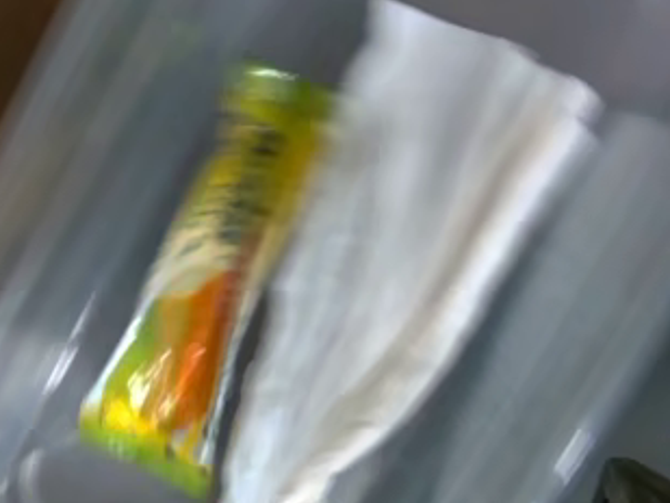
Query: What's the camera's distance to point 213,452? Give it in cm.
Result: 22.2 cm
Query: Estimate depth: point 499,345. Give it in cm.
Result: 23.1 cm
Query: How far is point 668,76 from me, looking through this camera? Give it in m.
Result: 0.239 m
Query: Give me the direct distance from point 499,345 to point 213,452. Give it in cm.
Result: 9.7 cm
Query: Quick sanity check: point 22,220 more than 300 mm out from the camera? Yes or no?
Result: no
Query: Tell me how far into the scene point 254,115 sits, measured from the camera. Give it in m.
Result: 0.223 m
